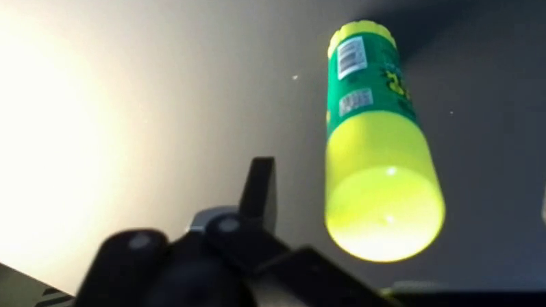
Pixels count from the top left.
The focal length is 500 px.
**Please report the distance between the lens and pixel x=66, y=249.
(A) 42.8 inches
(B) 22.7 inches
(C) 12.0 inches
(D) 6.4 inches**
C

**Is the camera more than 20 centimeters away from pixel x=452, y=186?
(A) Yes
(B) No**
A

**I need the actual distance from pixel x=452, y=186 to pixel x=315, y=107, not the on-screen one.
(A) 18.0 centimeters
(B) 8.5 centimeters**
B

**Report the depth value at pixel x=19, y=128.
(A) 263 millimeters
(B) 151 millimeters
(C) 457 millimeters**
A

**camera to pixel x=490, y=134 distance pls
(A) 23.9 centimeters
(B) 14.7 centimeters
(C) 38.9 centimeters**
A

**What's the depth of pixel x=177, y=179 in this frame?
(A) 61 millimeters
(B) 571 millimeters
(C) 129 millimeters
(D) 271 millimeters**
D

